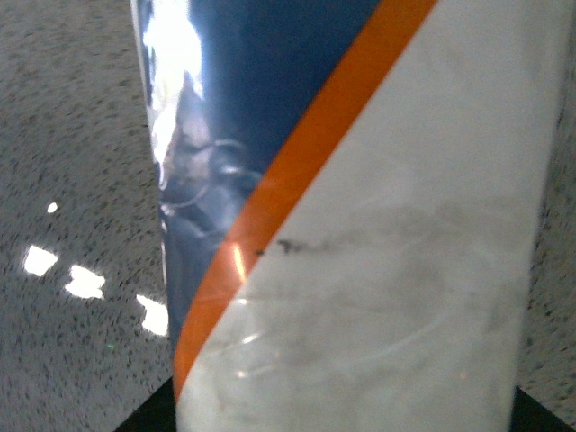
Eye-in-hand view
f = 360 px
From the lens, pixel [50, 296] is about 18 cm away.
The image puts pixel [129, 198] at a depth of 17 cm.
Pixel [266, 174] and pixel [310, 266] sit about 2 cm from each other.
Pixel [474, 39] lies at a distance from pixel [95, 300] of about 18 cm.
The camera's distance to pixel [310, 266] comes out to 7 cm.
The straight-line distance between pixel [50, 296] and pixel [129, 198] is 7 cm.
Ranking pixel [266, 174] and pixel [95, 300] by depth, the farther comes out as pixel [95, 300].
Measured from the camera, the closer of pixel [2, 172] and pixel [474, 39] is pixel [474, 39].
